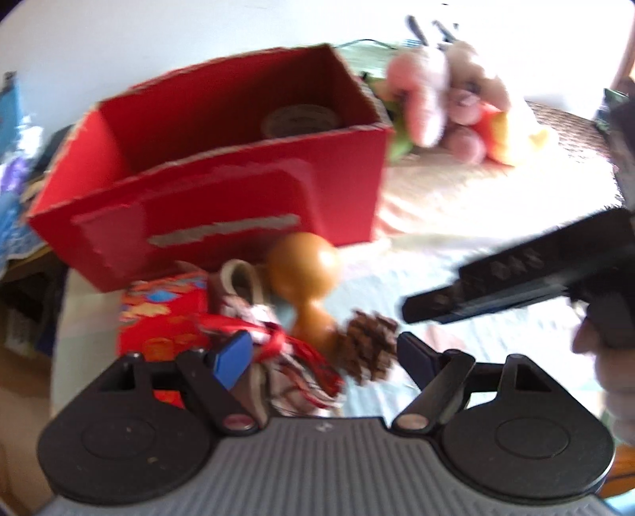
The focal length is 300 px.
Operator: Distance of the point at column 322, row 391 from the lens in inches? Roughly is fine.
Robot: 7 inches.
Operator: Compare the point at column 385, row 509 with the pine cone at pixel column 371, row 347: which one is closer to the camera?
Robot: The point at column 385, row 509.
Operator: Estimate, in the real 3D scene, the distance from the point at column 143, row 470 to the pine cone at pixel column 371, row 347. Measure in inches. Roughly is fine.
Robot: 7 inches.
